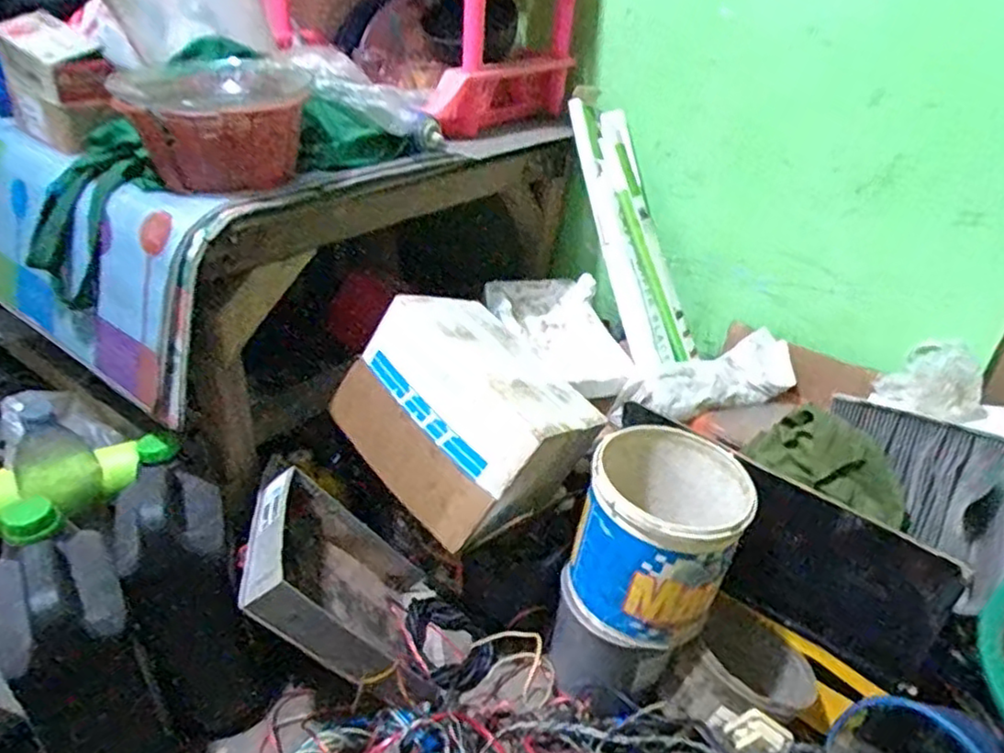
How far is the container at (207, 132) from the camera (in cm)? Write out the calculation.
Endpoints: (112, 105), (310, 92)
Actual size ≈ 22.7 cm
Size in pixels = sqrt((310 - 112)^2 + (105 - 92)^2) = 198 px
Focal length ≈ 670 px
Distance from the camera = focal length * actual size / size in pixels = 670 * 22.7 / 198 = 76.8 cm
